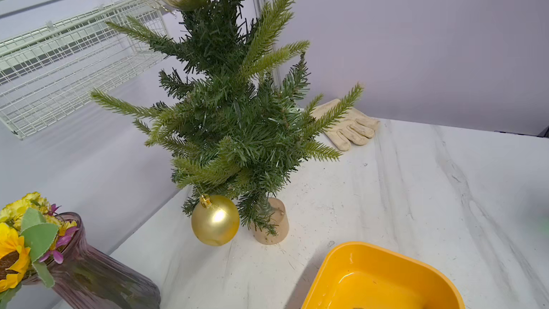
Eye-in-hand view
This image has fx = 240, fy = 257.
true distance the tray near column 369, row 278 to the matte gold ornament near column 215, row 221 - 27.1 cm
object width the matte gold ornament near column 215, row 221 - 5.5 cm
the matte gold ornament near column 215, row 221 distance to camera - 26.8 cm
